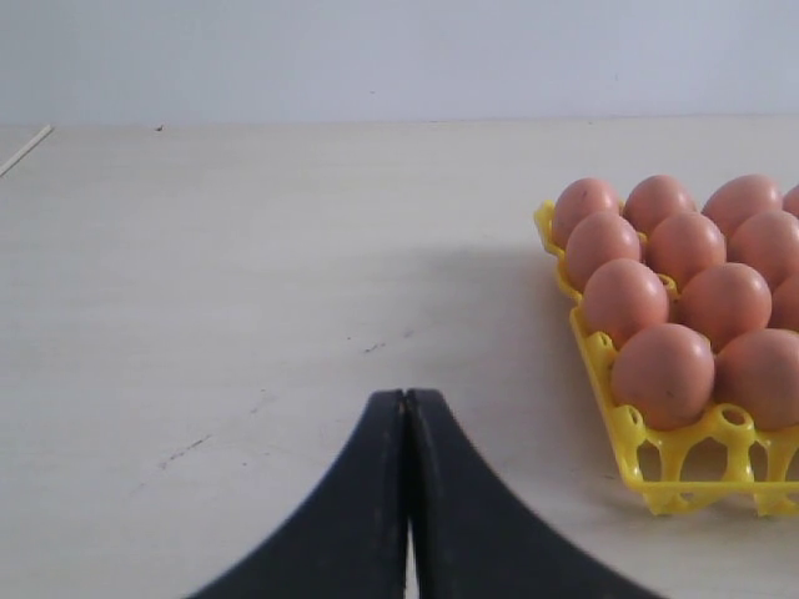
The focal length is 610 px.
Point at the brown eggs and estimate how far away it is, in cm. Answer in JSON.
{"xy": [663, 372], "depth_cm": 27.1}
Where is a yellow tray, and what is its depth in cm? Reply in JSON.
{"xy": [674, 477], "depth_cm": 27.1}
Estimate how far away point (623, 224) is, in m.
0.352
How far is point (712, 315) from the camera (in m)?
0.303
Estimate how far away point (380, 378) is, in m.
0.355
